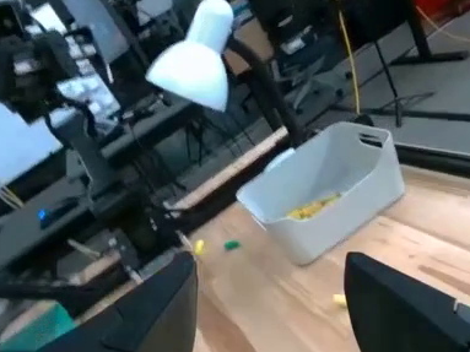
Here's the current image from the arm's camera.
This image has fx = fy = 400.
The white bin near (x=345, y=162) has a width of 18.5 centimetres.
The estimated depth of the white bin near (x=345, y=162) from the camera is 60.6 centimetres.
